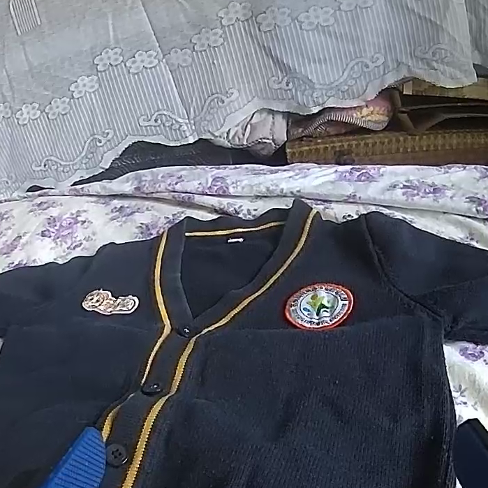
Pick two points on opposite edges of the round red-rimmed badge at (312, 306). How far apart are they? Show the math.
Actual span ≈ 5.1 cm
Edges: (285, 306), (353, 306)
Span in pixels = 353 − 285 = 68 px
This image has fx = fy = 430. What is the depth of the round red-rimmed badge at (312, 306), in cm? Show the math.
Depth = focal length × actual span / span in pixels = 430 × 5.1 / 68 = 32.2 cm
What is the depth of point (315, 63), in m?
0.550
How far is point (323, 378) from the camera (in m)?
0.253
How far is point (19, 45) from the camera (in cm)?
53.2
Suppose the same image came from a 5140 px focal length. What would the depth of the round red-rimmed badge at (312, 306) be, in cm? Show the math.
Depth = focal length × actual span / span in pixels = 5140 × 5.1 / 68 = 385.5 cm
